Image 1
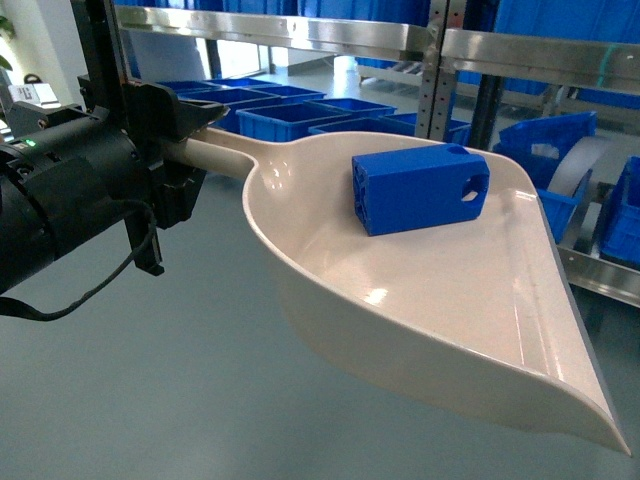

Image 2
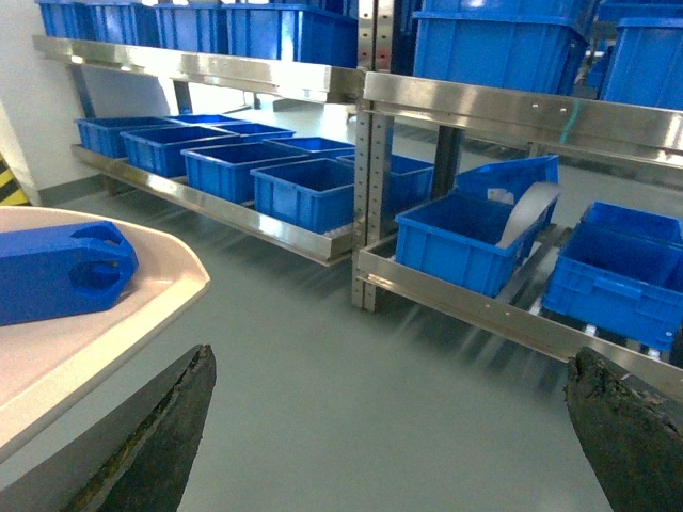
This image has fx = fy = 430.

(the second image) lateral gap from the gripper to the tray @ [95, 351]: Left by 15.0 centimeters.
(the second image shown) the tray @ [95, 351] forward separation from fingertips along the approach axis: 9.9 centimeters.
